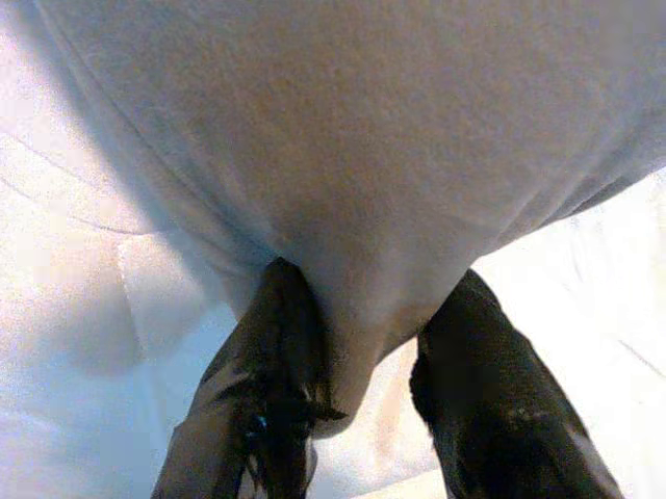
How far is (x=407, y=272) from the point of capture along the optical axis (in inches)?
2.47

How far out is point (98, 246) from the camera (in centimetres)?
11.2

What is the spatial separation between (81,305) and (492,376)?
0.343 ft

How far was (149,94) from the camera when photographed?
0.081 meters

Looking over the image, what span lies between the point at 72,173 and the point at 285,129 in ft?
0.245

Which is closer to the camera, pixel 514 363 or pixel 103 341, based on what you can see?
pixel 514 363

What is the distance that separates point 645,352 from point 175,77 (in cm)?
24.5

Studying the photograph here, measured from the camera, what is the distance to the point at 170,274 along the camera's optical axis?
4.68 inches

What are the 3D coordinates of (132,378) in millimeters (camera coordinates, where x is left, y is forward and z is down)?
(57, 121, 39)

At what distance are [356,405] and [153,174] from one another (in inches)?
2.86

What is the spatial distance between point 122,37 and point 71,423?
0.103 meters

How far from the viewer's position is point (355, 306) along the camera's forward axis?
0.068 meters

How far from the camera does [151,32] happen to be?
6.6 centimetres

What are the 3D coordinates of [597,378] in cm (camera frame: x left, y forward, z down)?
(-12.3, 19.3, 6.2)

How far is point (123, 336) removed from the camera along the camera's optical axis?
0.118m

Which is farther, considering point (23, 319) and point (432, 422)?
point (23, 319)

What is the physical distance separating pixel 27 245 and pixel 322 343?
0.276 ft

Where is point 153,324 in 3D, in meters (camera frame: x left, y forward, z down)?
(0.051, 0.119, 0.023)

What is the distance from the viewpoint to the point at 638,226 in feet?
0.733

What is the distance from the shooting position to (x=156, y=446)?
0.414 ft

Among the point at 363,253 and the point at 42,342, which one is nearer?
the point at 363,253
